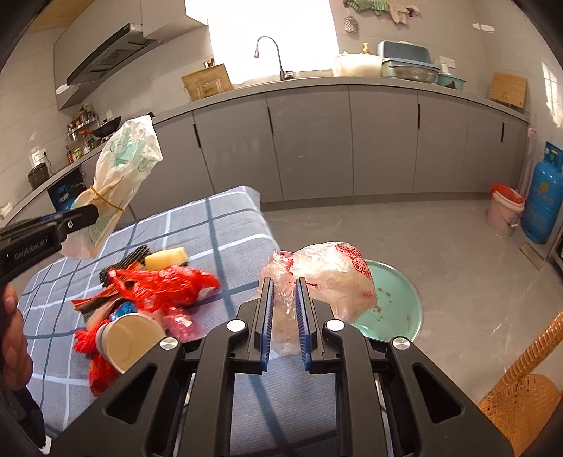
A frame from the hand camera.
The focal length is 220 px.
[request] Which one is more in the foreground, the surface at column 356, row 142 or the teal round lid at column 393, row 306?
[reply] teal round lid at column 393, row 306
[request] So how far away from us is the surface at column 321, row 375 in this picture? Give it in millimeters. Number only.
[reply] 171
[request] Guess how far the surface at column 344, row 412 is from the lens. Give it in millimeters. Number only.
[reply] 40
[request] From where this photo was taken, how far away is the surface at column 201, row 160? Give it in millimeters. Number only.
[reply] 1181
